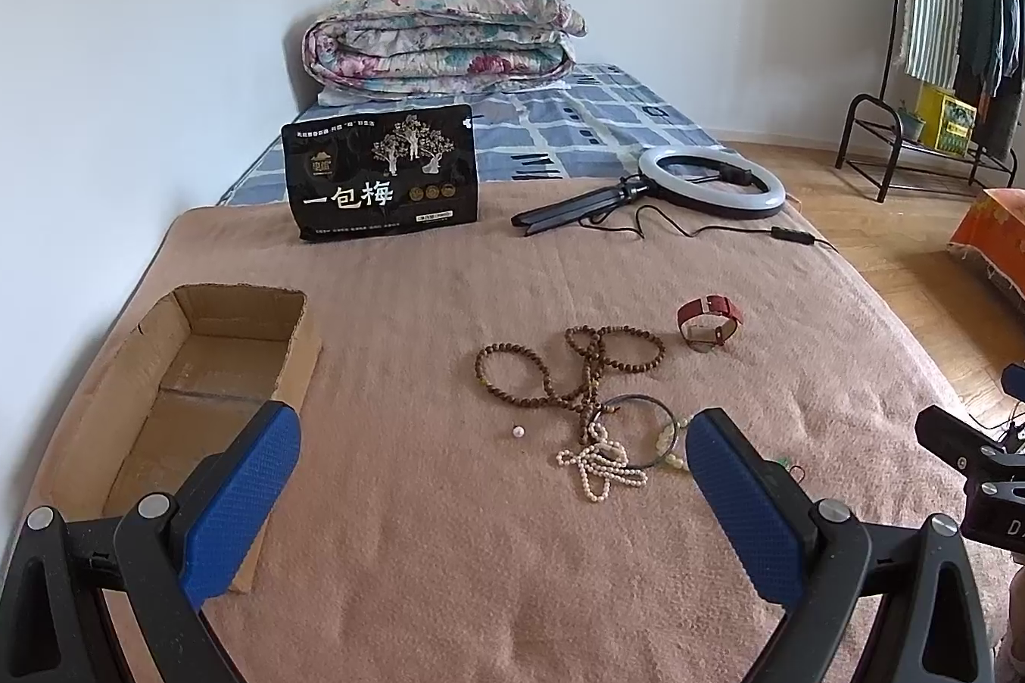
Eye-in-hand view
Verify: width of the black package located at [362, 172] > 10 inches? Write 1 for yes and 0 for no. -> 0
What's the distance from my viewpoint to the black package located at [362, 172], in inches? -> 21.4 inches, roughly.
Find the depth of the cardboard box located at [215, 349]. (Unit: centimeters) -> It's about 40.2 centimeters away.
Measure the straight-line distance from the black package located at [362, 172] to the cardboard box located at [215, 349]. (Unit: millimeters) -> Estimated: 270 millimeters.
